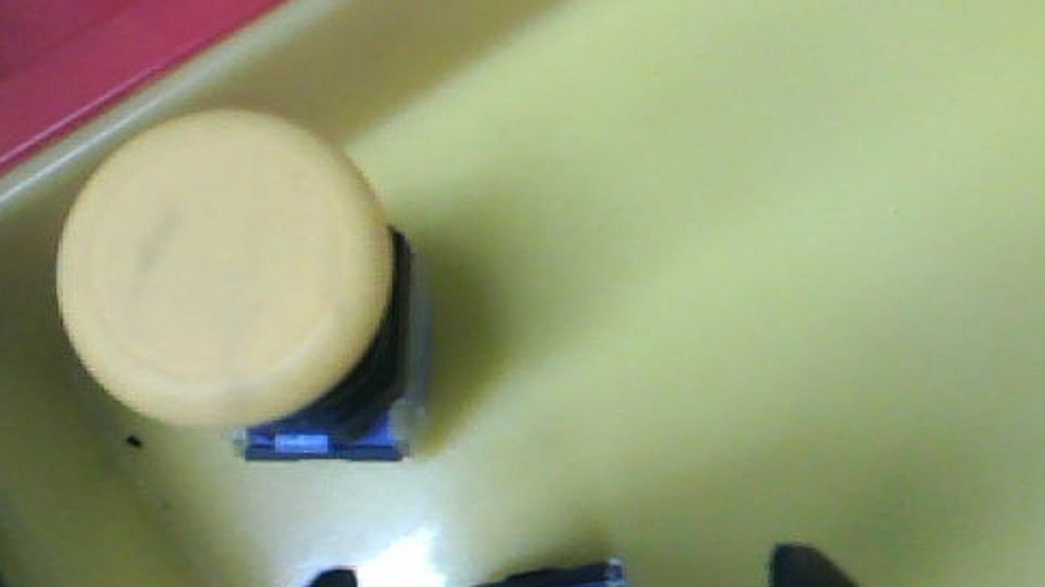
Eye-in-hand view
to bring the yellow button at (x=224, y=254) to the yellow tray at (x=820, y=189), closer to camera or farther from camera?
farther
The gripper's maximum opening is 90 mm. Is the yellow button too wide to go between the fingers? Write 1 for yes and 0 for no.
0
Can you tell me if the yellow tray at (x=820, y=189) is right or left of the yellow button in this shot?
right
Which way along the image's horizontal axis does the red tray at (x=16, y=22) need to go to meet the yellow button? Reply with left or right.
right
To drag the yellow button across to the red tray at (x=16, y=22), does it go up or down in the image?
up
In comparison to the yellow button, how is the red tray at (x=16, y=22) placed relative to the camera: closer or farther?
farther
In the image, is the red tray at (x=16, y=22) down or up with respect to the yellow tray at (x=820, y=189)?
up
